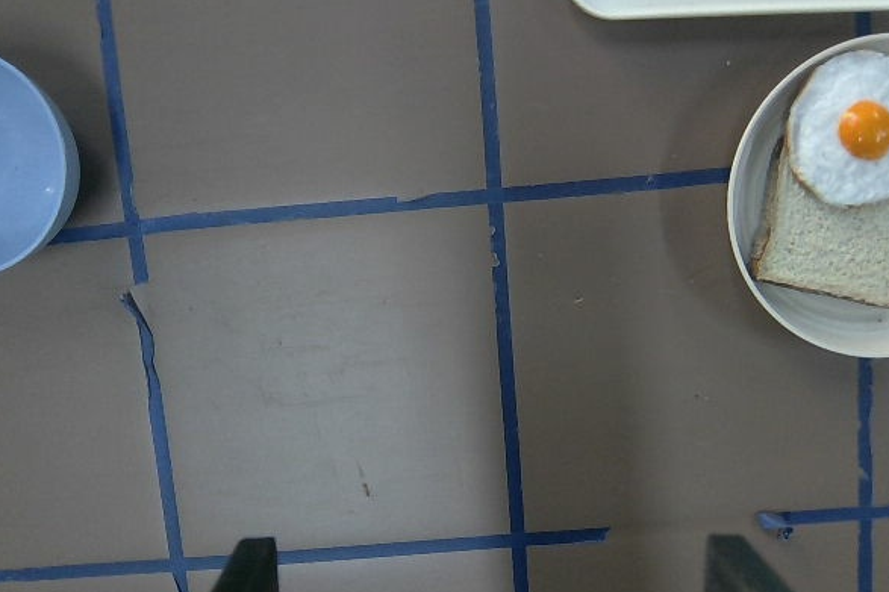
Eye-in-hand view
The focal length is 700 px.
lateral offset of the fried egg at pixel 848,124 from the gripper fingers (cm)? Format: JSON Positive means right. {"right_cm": 23.6}
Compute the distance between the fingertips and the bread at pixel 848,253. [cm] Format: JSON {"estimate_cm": 38.6}
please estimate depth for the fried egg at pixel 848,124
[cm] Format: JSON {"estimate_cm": 42.0}
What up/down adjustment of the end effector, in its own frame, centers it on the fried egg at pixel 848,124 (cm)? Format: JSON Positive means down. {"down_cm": -13.4}
